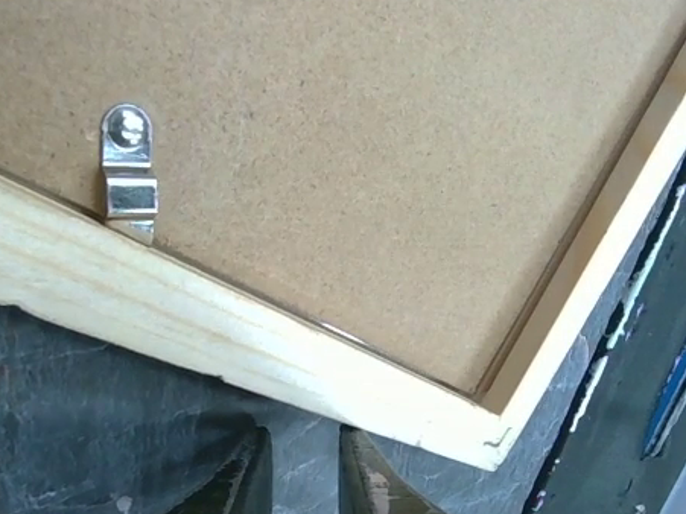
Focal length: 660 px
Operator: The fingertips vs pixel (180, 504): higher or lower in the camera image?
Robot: Higher.
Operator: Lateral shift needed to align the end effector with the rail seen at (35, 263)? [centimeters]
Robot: Left: 3.8 centimeters.
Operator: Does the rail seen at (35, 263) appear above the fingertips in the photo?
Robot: Yes.
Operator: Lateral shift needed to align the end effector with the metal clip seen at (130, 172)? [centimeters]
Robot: Left: 2.6 centimeters.
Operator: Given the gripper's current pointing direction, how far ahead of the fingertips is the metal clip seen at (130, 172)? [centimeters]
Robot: About 0.6 centimeters.
